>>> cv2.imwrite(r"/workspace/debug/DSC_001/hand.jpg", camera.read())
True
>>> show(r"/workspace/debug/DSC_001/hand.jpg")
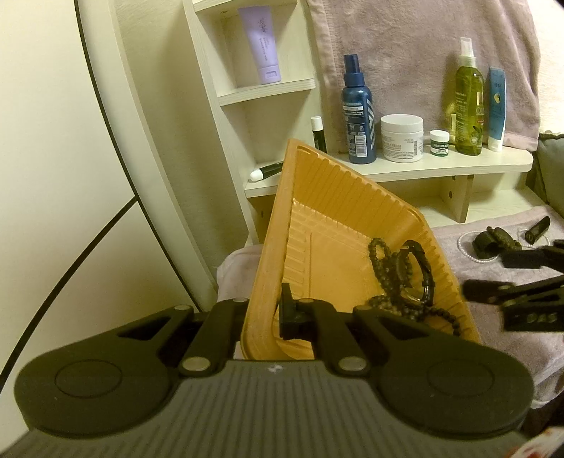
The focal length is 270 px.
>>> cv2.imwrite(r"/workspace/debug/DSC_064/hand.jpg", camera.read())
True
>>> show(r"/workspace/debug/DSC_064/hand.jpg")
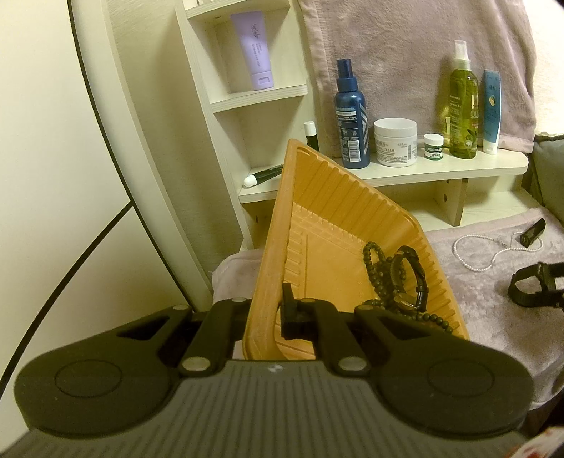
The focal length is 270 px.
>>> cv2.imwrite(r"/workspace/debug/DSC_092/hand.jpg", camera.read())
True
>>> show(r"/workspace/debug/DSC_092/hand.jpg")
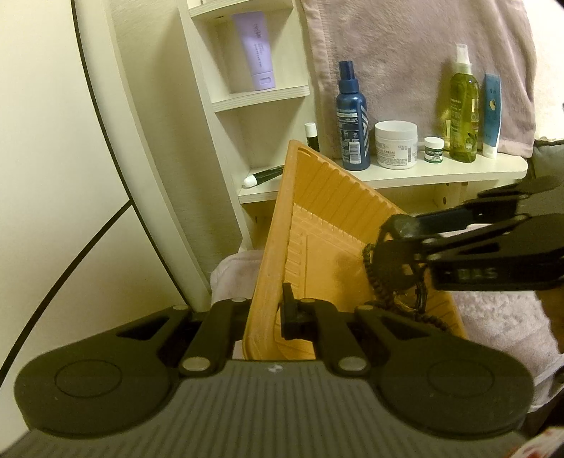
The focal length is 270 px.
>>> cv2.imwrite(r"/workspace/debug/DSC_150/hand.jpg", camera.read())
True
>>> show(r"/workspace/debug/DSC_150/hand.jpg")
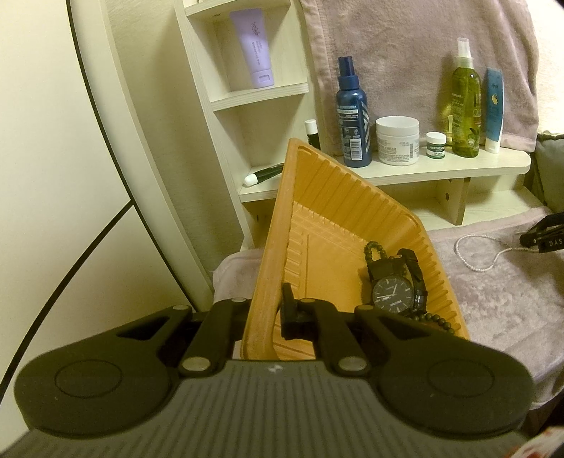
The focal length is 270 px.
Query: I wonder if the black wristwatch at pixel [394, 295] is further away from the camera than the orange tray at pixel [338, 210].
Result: no
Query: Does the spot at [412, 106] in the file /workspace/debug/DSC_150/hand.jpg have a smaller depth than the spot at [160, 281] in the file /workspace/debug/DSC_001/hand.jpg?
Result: yes
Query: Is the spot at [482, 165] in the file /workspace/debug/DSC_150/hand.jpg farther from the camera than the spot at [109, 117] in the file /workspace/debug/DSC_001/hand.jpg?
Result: no
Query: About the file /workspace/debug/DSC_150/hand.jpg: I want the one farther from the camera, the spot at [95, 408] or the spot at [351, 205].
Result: the spot at [351, 205]
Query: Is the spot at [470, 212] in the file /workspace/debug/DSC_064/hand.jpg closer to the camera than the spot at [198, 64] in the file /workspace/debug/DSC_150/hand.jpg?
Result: no
